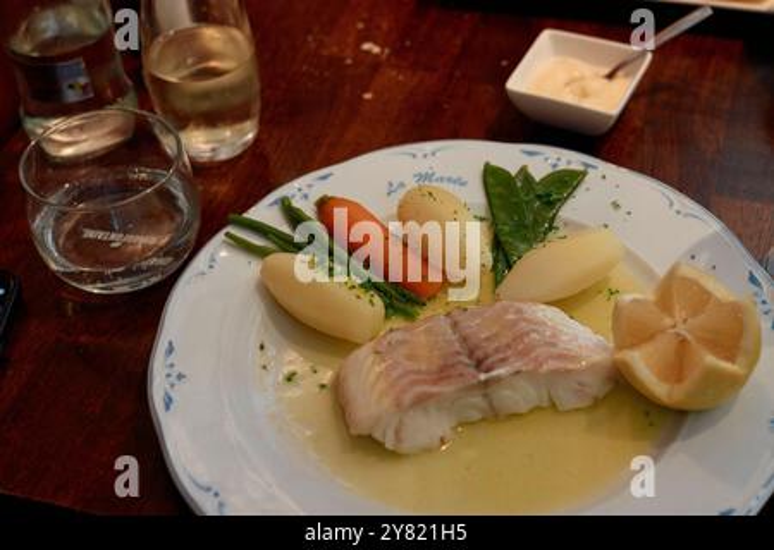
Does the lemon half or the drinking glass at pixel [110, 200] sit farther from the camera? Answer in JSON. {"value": "drinking glass"}
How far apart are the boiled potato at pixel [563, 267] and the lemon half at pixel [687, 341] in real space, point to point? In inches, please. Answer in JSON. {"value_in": 3.0}
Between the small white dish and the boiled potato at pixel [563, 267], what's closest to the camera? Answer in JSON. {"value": "boiled potato"}
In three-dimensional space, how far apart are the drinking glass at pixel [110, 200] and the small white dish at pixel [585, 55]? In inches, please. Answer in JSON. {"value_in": 10.8}
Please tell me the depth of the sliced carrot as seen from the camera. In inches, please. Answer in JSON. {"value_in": 26.5}
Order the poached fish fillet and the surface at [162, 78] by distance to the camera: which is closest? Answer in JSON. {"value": "poached fish fillet"}
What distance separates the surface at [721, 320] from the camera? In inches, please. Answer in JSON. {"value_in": 23.2}
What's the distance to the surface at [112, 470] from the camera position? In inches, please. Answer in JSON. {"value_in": 24.0}
